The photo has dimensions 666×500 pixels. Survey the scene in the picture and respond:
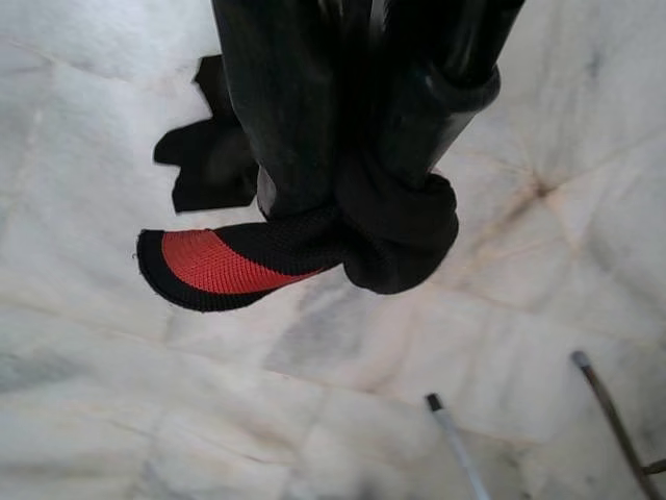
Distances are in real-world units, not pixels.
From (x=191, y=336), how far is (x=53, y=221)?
0.912 ft

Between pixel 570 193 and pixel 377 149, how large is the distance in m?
0.77

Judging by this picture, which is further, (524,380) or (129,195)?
(524,380)

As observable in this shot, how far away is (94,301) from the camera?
67.0 cm

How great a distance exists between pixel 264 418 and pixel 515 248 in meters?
0.56

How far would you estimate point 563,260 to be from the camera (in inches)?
30.11

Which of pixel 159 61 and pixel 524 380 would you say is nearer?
pixel 159 61

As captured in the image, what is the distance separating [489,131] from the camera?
0.65 m

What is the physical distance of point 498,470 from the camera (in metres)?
0.91

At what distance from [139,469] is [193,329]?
34.3 centimetres

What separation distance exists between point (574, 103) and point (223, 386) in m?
0.77

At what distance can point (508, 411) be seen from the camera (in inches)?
33.91

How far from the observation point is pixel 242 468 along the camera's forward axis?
2.735 feet

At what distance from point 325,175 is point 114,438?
0.90m

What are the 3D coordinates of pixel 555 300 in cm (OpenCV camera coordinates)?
(42.5, 8.3, 79.2)

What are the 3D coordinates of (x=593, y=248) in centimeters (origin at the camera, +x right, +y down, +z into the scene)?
(48.3, -1.6, 76.5)

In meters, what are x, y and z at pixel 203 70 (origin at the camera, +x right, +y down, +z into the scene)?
(-0.183, -0.262, 0.577)

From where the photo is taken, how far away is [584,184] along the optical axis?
711 millimetres

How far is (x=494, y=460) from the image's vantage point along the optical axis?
2.960ft

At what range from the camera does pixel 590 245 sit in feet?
2.50
